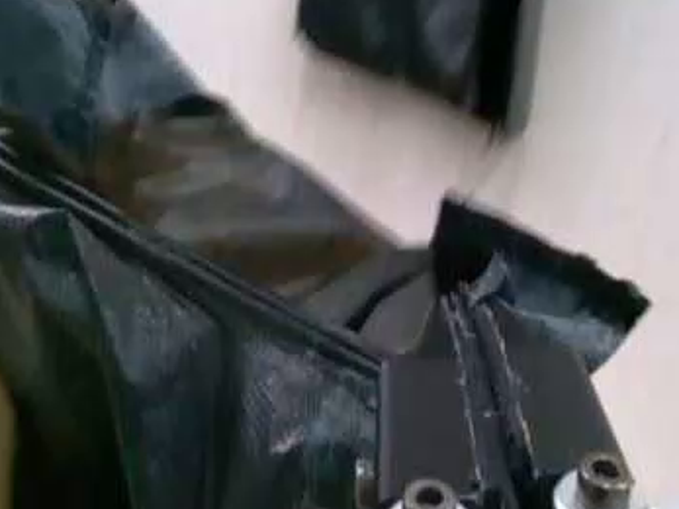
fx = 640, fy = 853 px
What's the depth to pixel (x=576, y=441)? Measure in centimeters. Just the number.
9.8
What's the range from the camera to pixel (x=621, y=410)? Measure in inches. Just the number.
22.5
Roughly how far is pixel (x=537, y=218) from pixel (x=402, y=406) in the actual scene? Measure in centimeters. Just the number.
51.7
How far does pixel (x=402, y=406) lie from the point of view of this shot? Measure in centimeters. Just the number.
11.0
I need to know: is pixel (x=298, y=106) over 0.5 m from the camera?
yes
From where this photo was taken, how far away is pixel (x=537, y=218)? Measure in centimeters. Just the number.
59.4
